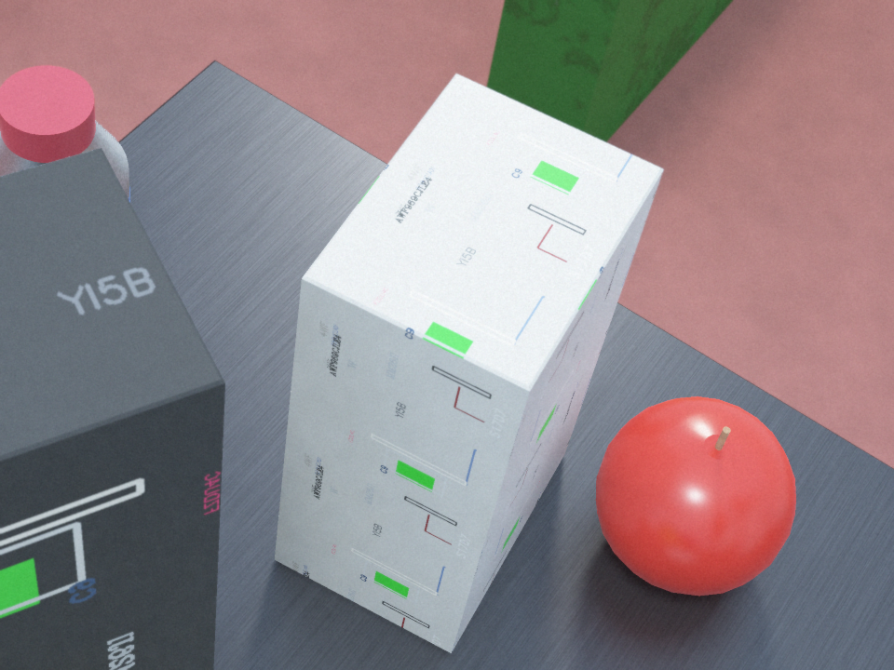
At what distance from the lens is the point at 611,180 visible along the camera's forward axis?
18.87 inches

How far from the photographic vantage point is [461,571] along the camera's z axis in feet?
1.692

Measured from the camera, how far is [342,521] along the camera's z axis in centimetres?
52.8

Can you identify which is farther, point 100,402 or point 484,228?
point 484,228

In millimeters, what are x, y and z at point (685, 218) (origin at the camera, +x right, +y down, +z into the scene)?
(253, -124, 1791)

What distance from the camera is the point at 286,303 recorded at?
2.079 ft

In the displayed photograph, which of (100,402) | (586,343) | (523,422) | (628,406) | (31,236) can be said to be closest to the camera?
(100,402)

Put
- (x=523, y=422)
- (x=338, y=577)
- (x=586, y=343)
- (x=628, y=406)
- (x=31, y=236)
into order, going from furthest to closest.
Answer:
(x=628, y=406)
(x=338, y=577)
(x=586, y=343)
(x=523, y=422)
(x=31, y=236)

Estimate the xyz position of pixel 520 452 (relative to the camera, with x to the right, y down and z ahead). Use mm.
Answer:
(21, 33, 476)

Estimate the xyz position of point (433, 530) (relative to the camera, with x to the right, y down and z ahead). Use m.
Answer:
(-0.004, 0.059, 0.506)

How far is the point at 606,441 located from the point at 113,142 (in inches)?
8.08

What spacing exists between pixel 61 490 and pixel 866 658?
0.313 m

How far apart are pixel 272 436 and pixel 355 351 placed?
0.489 feet

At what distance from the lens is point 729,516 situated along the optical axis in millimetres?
538

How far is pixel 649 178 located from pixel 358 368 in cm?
10.0

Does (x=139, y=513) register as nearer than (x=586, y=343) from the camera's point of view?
Yes

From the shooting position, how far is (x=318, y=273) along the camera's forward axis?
0.446 m

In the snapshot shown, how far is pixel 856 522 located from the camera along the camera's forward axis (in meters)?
0.609

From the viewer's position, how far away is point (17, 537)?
384 millimetres

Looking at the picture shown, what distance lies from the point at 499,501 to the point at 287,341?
6.47 inches

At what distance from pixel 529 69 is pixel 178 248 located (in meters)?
1.109

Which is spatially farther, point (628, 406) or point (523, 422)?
point (628, 406)

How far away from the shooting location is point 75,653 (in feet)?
1.457
